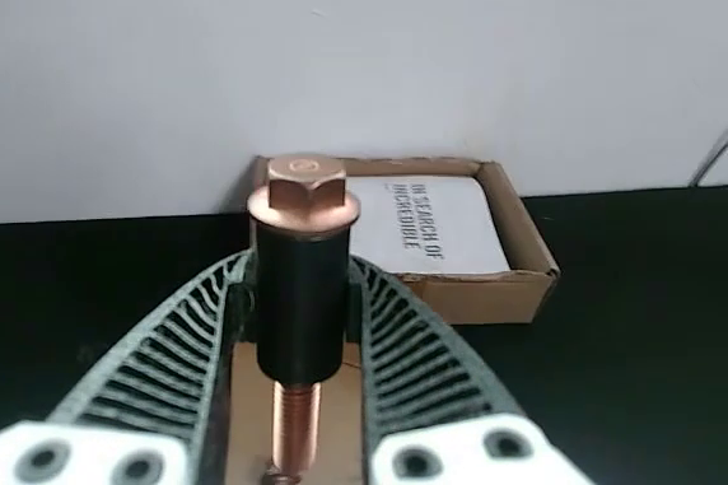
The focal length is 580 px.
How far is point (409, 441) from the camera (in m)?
0.077
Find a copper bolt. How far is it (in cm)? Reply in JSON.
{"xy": [297, 405], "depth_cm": 13.5}
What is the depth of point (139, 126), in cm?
38.7
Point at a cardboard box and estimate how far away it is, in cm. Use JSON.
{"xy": [505, 297], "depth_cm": 35.7}
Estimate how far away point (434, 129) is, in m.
0.424
